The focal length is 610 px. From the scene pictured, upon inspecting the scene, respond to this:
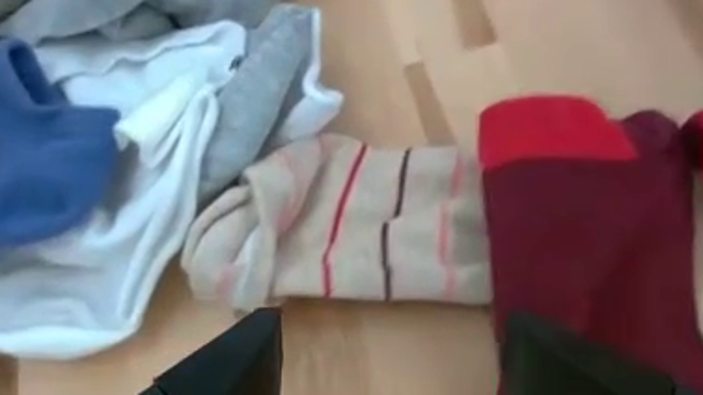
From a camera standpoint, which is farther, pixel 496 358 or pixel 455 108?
pixel 455 108

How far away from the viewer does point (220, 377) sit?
0.248 ft

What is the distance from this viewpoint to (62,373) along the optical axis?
22.1cm

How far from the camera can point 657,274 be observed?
0.652 feet

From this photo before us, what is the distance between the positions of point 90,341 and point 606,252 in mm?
179

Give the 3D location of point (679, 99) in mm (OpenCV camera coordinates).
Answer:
(131, -39, 247)

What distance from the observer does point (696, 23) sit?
0.264m

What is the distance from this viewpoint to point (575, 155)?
20.6 centimetres

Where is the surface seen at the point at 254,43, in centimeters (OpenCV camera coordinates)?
(-3.9, -6.0, 24.2)

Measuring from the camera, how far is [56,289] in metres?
0.218

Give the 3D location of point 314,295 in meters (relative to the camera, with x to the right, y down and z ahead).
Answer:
(-0.014, 0.036, 0.218)

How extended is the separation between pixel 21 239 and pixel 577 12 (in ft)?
0.800

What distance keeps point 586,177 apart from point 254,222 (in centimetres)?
11.3

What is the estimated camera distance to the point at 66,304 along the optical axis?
0.215 meters

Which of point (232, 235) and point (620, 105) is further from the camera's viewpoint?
point (620, 105)

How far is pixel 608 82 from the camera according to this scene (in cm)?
25.4

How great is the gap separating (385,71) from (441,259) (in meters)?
0.094

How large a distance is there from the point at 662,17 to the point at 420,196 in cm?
13.6

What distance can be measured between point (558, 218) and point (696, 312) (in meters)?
0.056

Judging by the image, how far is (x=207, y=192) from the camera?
8.38 inches
